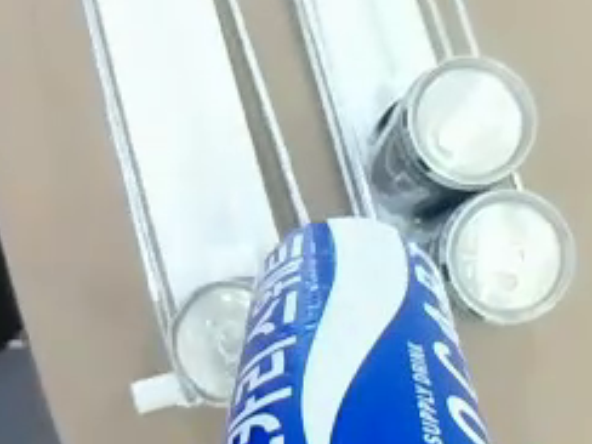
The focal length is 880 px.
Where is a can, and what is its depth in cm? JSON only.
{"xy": [459, 132], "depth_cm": 35.1}
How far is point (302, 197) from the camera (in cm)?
48.9
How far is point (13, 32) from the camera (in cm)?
48.0
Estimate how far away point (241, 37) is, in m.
0.49
